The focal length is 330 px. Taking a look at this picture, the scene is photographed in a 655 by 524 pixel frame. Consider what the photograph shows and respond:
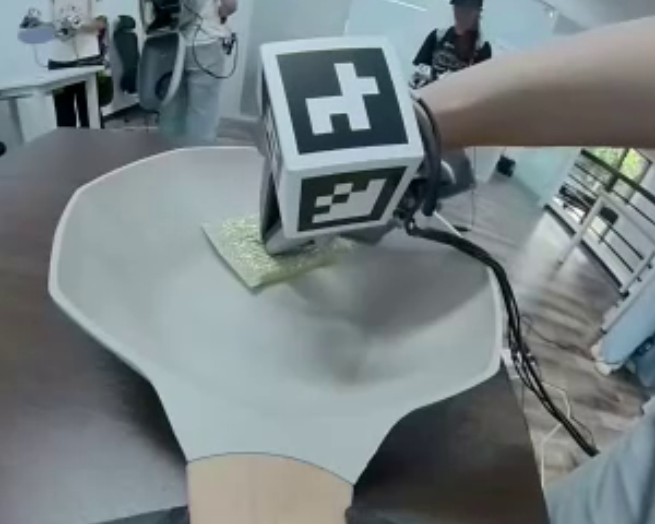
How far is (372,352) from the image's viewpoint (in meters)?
0.273

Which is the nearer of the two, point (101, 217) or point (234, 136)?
point (101, 217)

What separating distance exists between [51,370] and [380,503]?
0.251m

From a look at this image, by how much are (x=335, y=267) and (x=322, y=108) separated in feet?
0.659

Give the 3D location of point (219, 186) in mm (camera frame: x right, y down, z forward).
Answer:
(-106, -80, 331)

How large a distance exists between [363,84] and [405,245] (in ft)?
0.566

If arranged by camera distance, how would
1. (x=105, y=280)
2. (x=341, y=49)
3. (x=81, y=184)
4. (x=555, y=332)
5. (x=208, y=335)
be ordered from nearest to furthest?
(x=341, y=49) → (x=105, y=280) → (x=208, y=335) → (x=81, y=184) → (x=555, y=332)

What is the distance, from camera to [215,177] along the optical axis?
12.84 inches

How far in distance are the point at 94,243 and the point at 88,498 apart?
173mm

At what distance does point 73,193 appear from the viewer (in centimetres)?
39.3

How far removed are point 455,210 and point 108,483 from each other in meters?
3.644

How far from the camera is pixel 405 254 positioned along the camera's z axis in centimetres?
30.4

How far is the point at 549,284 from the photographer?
2764 mm

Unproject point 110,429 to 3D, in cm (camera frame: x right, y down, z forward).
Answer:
(-13.7, 10.1, 16.1)

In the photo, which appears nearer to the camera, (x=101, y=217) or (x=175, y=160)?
(x=101, y=217)

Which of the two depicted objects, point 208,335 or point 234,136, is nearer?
point 208,335

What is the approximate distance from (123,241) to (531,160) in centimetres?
668.8

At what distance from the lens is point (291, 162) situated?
0.148m

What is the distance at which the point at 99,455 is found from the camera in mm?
145

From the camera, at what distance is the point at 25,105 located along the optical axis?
2.042m

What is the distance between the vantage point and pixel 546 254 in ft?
11.080

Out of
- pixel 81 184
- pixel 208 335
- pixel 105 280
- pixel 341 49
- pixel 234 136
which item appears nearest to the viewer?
pixel 341 49

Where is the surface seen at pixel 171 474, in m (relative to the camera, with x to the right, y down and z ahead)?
(-0.090, 0.122, 0.151)
